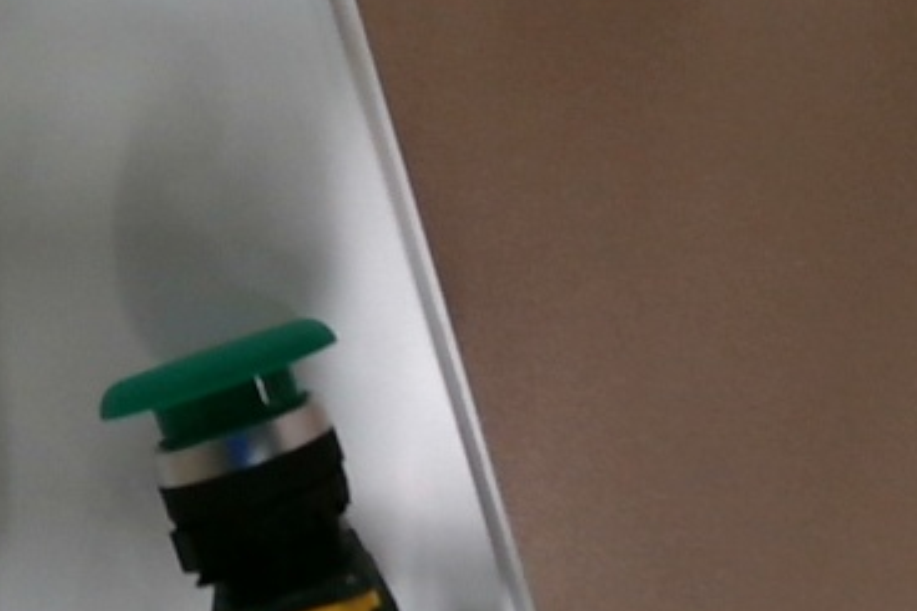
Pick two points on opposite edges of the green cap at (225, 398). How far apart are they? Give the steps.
Real size ≈ 1.3 cm
Edges: (209, 350), (236, 431)
Size in pixels = √((236 - 209)² + (431 - 350)²) = 85 px
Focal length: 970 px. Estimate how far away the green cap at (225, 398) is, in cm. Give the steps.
Depth = focal length · real size / size in pixels = 970 · 1.3 / 85 = 14.8 cm
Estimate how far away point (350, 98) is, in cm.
18.5
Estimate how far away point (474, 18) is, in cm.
24.5
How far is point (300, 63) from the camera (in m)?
0.184
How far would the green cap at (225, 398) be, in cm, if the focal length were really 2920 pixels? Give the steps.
Depth = focal length · real size / size in pixels = 2920 · 1.3 / 85 = 44.7 cm
